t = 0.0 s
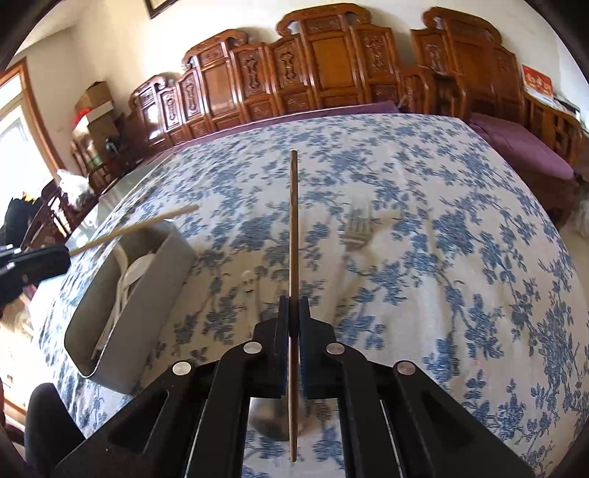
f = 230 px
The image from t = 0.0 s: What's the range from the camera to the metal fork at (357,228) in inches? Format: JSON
{"estimate_in": 9.3}

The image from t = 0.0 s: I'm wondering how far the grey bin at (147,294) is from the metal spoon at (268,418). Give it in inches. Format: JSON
{"estimate_in": 6.4}

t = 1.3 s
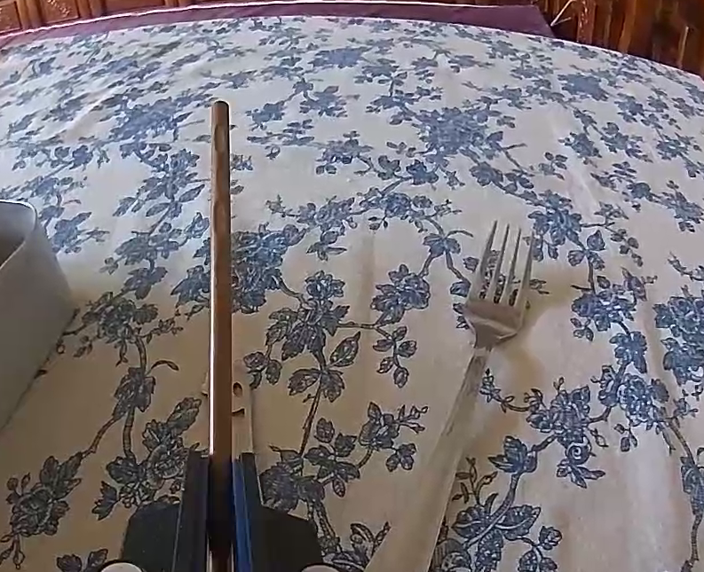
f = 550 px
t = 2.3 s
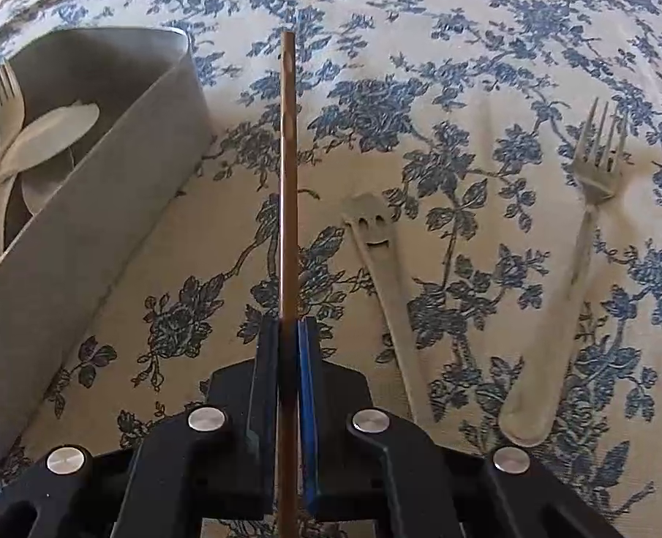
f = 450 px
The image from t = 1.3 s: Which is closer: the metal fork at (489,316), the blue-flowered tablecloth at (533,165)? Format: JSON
{"estimate": "metal fork"}

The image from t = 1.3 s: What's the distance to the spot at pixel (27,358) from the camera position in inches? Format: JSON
{"estimate_in": 7.8}

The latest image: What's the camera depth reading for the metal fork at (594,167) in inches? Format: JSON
{"estimate_in": 7.7}

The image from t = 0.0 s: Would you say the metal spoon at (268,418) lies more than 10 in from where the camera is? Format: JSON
{"estimate": false}

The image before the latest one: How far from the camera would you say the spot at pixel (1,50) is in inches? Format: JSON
{"estimate_in": 25.6}

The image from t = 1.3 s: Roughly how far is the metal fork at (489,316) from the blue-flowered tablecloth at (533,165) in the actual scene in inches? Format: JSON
{"estimate_in": 5.9}

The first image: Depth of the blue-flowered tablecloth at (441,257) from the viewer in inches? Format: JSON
{"estimate_in": 7.2}

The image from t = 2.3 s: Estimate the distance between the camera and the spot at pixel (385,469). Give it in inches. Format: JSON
{"estimate_in": 2.9}

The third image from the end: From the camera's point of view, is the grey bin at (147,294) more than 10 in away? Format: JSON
{"estimate": false}

